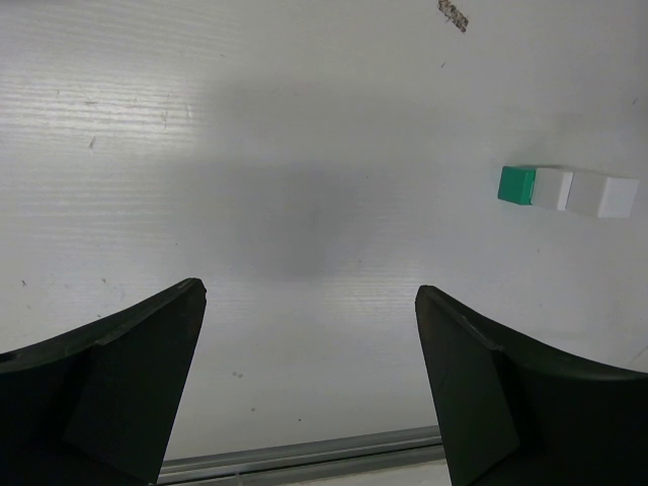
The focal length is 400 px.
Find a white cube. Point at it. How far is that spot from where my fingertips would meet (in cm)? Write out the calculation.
Where the fingertips would meet: pixel (307, 291), depth ≈ 14.9 cm
White cube: pixel (597, 194), depth ≈ 28.0 cm
Ahead = object depth - fingertip depth = 28.0 - 14.9 = 13.1 cm
Right of the fingertips ≈ 20.1 cm
Down from the fingertips ≈ -5.4 cm
Straight-line distance = sqrt(ahead^2 + right^2 + down^2) = sqrt(13.1^2 + 20.1^2 + (-5.4)^2) = 24.6 cm
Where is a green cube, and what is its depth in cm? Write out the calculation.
Position in the image: (516, 182)
Edge pixels: (514, 202), (519, 167)
Span in pixels = sqrt((519 - 514)^2 + (202 - 167)^2) = 35 px
Actual span ≈ 3.0 cm
Distance = focal length * actual span / span in pixels = 400 * 3.0 / 35 = 34.3 cm
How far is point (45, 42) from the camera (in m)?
0.24
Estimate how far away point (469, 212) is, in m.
0.35
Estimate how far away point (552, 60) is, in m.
0.33
